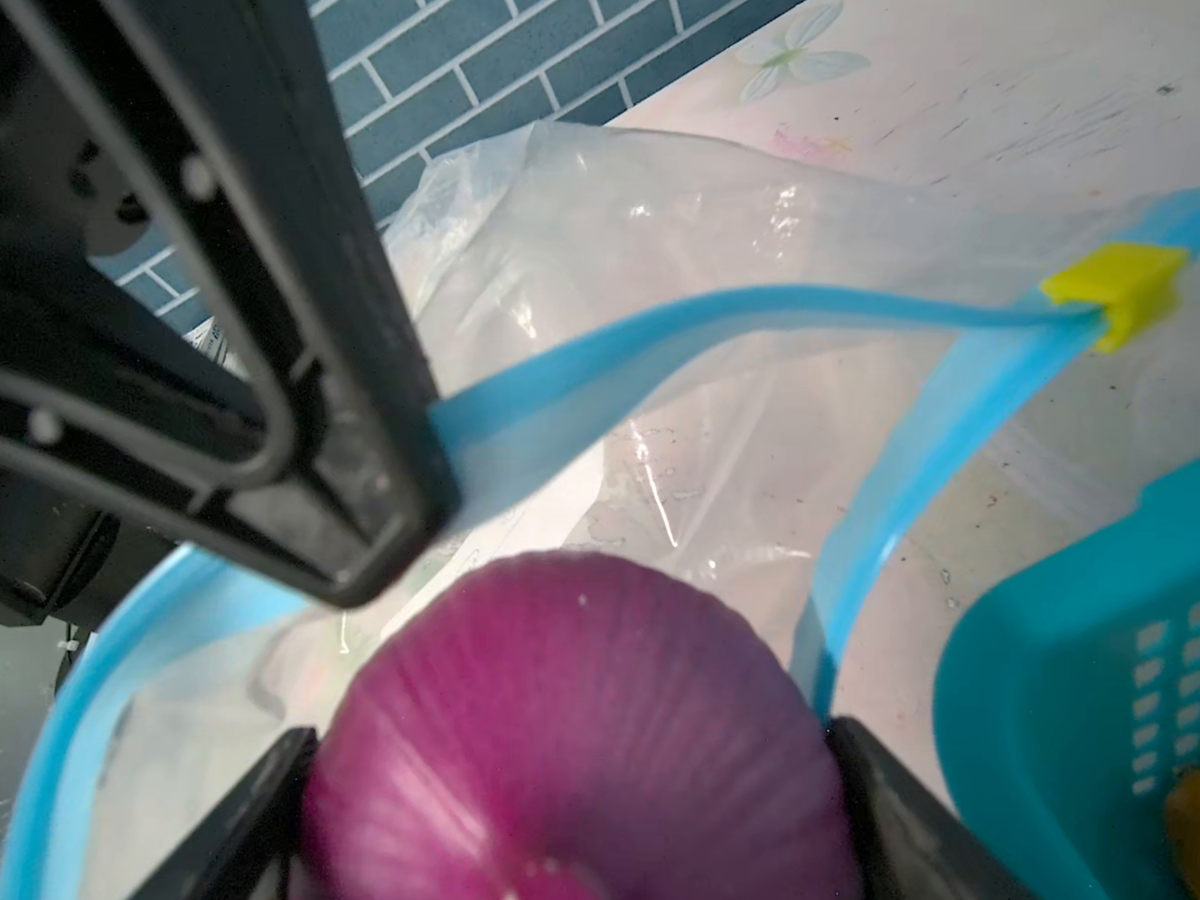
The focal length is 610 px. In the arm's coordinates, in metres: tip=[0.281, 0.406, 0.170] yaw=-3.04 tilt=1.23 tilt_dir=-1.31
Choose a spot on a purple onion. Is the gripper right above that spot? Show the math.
Purple onion: pixel (573, 731)
Where the gripper would land: (556, 755)
Error right in the image ≈ 0.014 m
Error up in the image ≈ -0.004 m
Image right, in the arm's axes = (cos(yaw), sin(yaw)) = (cos(-3.04), sin(-3.04)) = (-0.995, -0.101)
Image up, in the arm's axes = (-sin(yaw), cos(yaw)) = (0.101, -0.995)
Move = error right × image right + error up × image up = 0.014 × (-0.995, -0.101) + (-0.004) × (0.101, -0.995) = (-0.014, 0.003) m
Goal = tip + move = (0.281, 0.406) + (-0.014, 0.003) = (0.267, 0.409) m
Distance to move = √((-0.014)² + 0.003²) = 0.014 m
Lined up (within 0.02 m)? 0.014 < 0.02, so yes
